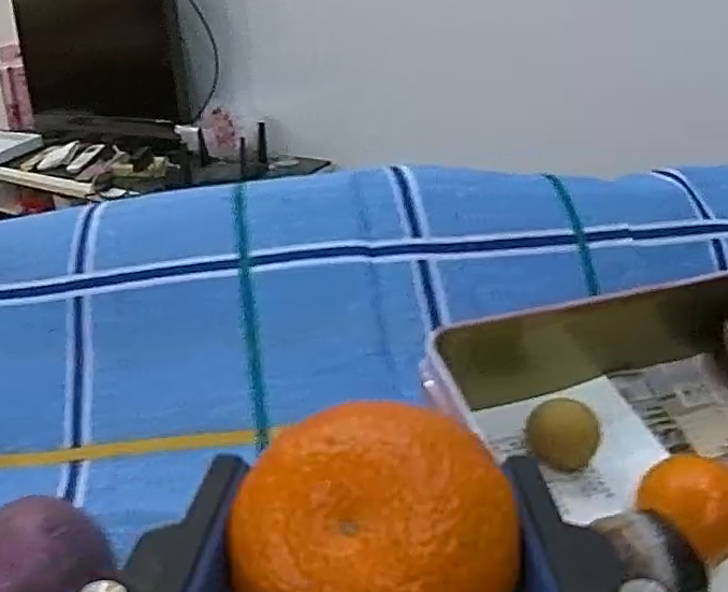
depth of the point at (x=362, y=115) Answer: 1501 millimetres
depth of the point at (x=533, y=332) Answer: 242 millimetres
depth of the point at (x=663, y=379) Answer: 266 millimetres
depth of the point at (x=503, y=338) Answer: 240 millimetres
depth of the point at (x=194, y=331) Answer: 273 millimetres
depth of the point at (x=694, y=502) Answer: 170 millimetres
